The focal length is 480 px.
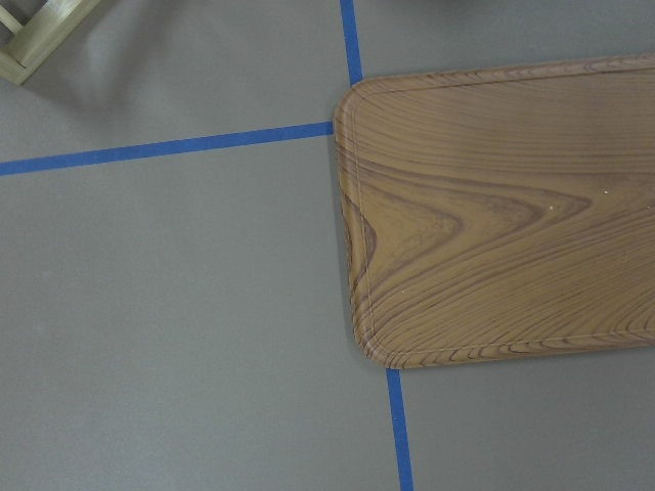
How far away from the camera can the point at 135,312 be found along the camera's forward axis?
365mm

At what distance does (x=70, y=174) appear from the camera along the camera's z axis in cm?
36.6

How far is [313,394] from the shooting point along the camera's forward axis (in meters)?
0.36

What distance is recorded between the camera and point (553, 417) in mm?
361

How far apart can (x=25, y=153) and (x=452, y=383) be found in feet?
1.23

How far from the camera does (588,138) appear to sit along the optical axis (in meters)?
0.35

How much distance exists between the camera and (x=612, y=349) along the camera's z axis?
36.0 centimetres

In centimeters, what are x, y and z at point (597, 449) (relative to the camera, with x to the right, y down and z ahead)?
(20.4, 15.3, 36.0)

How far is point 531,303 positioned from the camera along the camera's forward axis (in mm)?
352

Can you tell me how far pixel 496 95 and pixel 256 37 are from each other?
0.19m

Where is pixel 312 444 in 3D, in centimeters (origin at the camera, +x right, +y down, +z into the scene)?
(-1.2, 14.9, 36.2)

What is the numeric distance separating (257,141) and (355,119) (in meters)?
0.08

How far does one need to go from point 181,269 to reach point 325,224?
116 mm

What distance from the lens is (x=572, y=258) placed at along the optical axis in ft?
1.16

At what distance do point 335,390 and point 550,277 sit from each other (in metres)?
0.18

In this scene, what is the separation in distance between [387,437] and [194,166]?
9.99 inches

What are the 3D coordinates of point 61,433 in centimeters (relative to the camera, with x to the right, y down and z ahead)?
(-20.5, 14.2, 36.5)

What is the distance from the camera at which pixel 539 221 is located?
352 millimetres
